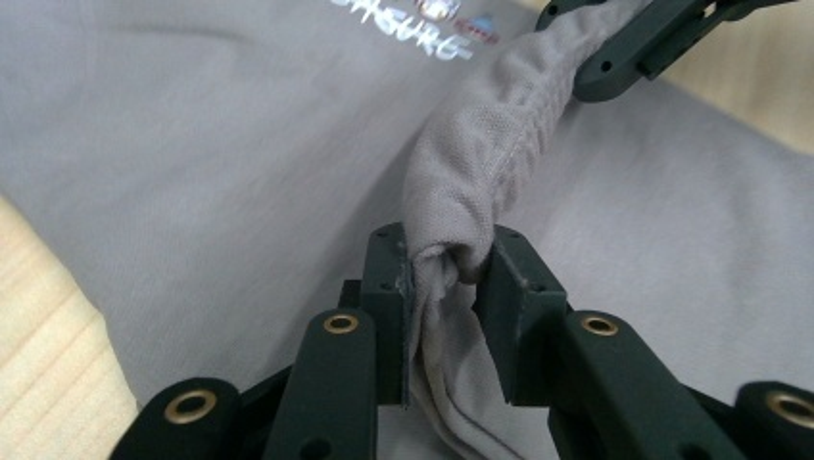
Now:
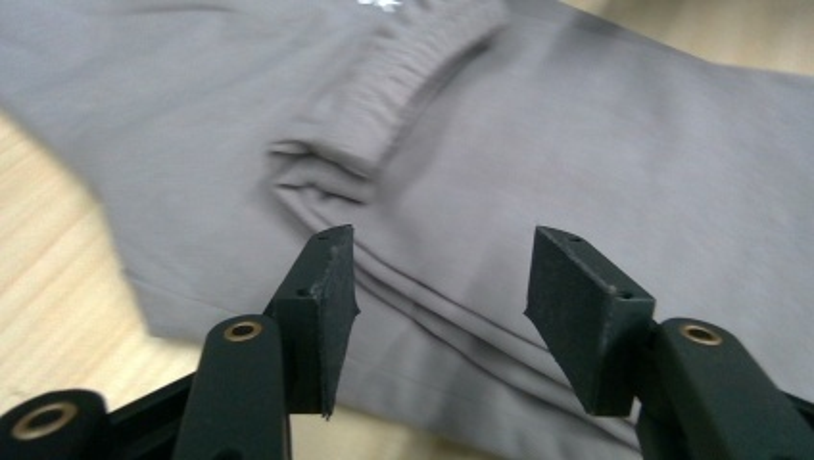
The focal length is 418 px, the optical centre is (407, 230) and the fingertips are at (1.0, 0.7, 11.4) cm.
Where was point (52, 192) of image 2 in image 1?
[28, 264]
